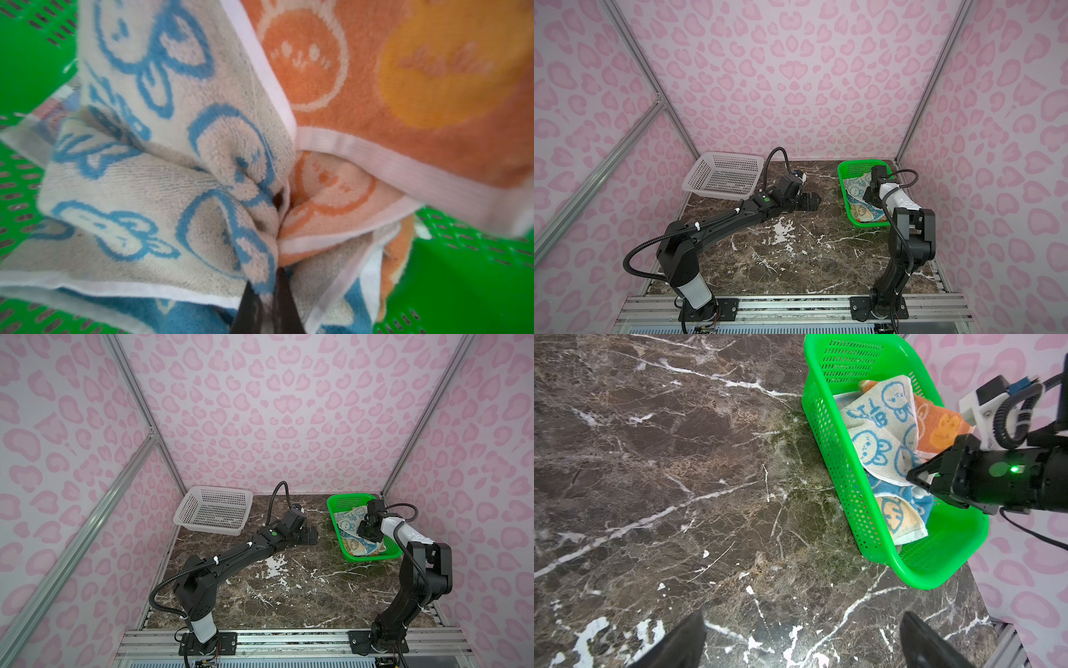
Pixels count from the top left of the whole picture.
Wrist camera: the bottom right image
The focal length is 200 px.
[request] Estimate the camera's range to the orange towel at (940,425).
[reply] 363 millimetres
[request] Estimate the camera's range to the blue towel at (892,488).
[reply] 343 millimetres
[request] Estimate the camera's range to the surface at (765,507).
[reply] 292 millimetres
